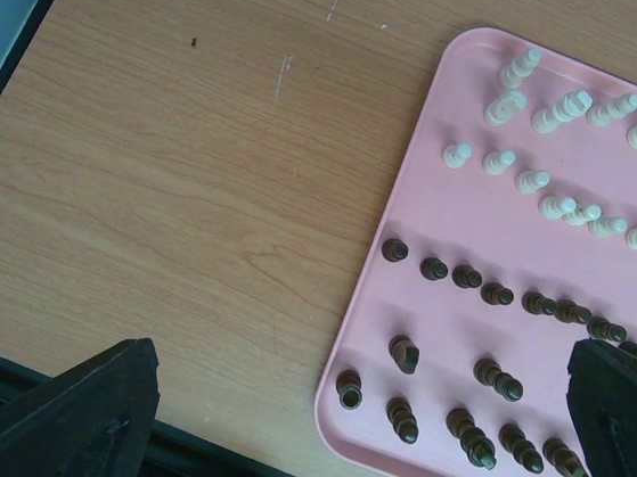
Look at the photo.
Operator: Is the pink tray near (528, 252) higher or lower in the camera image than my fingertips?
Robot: higher
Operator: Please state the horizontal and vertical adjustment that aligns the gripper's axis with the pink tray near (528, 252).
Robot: 0.115m right, then 0.088m down
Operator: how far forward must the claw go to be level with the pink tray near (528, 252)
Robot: 0.197m
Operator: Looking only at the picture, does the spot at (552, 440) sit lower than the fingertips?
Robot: yes
